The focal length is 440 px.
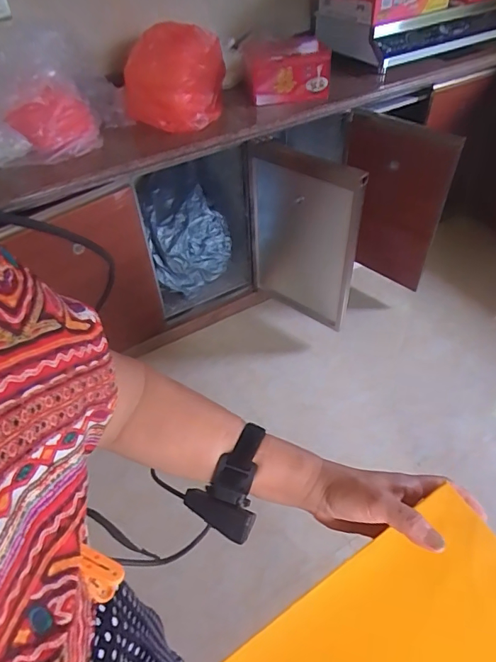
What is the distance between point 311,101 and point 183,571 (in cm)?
177.6

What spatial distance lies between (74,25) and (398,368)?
151.9 cm

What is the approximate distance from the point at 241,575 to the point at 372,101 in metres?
2.07

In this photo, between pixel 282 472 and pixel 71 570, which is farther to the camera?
pixel 282 472

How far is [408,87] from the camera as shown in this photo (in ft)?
7.30

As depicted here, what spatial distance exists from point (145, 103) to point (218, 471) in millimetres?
1320

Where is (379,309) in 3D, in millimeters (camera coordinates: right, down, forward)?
(606, -100, 2037)

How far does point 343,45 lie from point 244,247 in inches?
41.96

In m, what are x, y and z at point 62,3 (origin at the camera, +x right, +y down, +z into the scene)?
(-0.494, -0.874, 1.178)

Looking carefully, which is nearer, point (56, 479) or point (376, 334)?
point (56, 479)

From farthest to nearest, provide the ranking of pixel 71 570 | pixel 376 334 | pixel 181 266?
1. pixel 376 334
2. pixel 181 266
3. pixel 71 570

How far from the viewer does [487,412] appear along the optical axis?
5.101 feet

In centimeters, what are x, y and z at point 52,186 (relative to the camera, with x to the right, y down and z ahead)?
(-56.0, -41.2, 126.4)

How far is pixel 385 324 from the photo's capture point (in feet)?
6.24

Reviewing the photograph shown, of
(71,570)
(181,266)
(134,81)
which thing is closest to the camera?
(71,570)

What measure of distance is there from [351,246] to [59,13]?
1.14 m

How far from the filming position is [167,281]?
1.71 metres

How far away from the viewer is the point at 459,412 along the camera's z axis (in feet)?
5.11

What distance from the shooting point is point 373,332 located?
1862mm

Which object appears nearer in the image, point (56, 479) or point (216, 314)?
point (56, 479)

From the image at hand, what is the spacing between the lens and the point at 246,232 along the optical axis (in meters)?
1.82

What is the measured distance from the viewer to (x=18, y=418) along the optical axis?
0.736 ft

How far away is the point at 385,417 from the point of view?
61.76 inches
